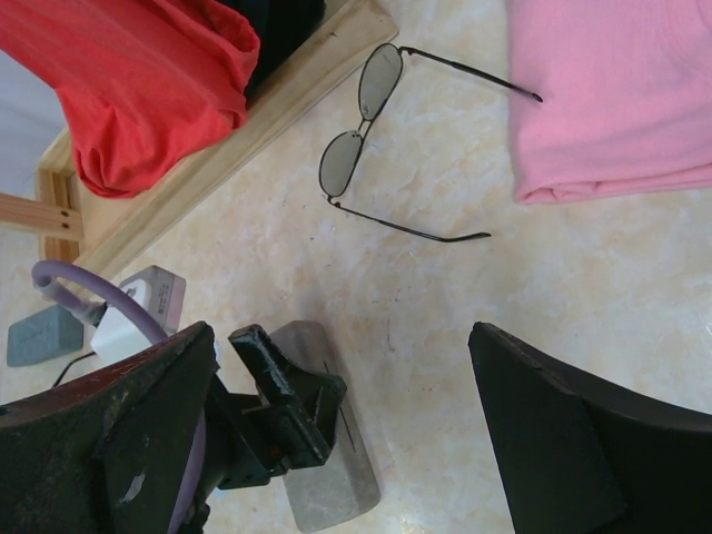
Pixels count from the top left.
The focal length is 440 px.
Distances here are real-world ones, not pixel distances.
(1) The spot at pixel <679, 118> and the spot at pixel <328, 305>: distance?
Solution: about 28 cm
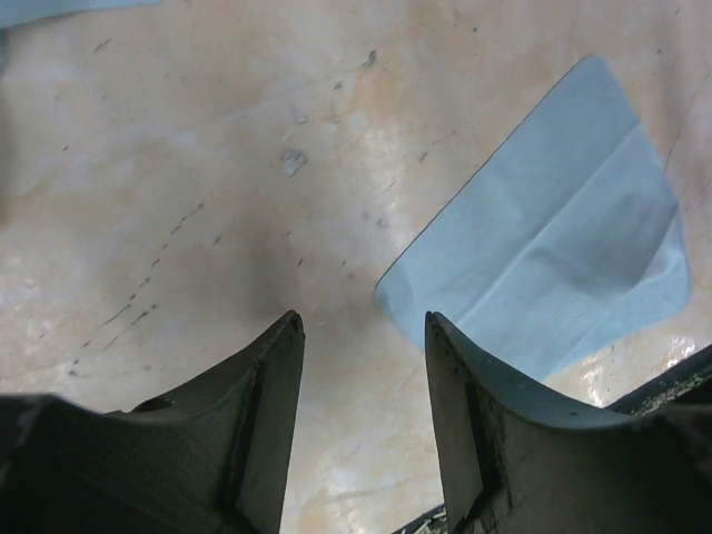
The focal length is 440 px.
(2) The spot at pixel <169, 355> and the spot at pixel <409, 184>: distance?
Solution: about 10 cm
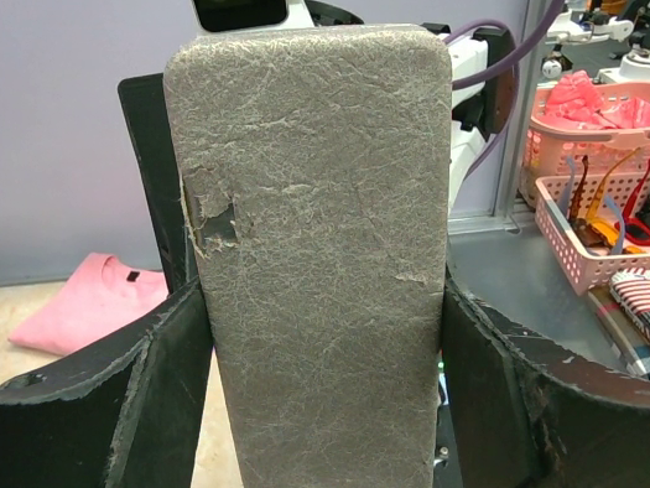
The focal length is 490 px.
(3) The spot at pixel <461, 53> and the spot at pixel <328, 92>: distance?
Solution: about 39 cm
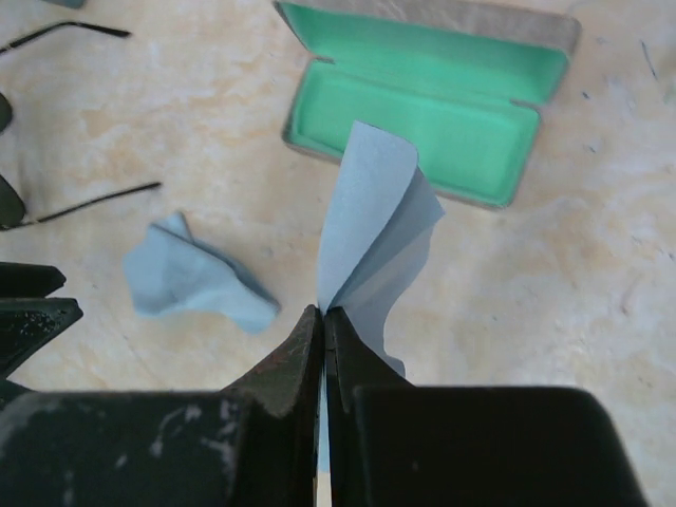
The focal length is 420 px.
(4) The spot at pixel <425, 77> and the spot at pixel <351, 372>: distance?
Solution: about 23 cm
